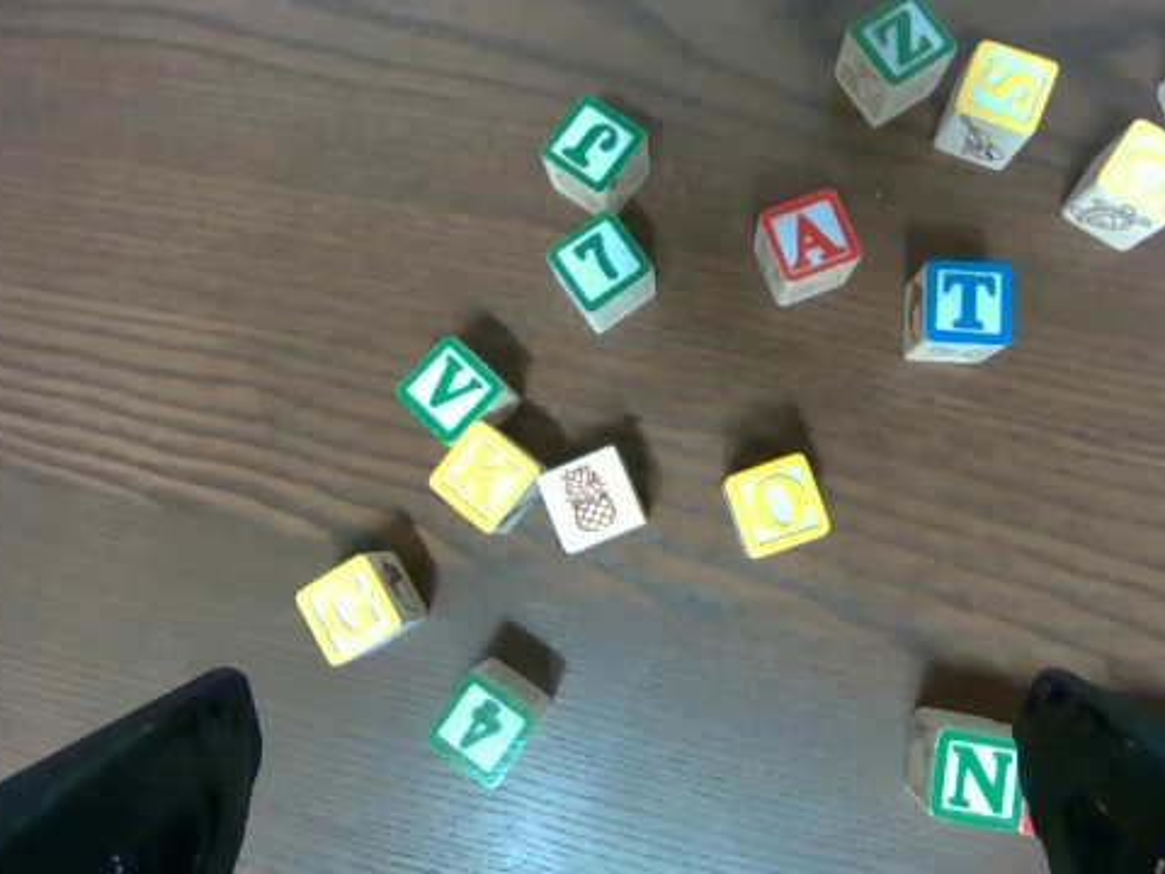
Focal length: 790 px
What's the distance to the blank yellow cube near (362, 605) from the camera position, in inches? approx. 11.1 inches
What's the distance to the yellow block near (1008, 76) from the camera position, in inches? approx. 11.3 inches
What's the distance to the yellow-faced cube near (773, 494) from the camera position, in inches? approx. 10.8 inches
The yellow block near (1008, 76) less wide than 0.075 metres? yes
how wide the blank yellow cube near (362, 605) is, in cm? approx. 3.8 centimetres
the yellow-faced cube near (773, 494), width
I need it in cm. approx. 3.1 centimetres
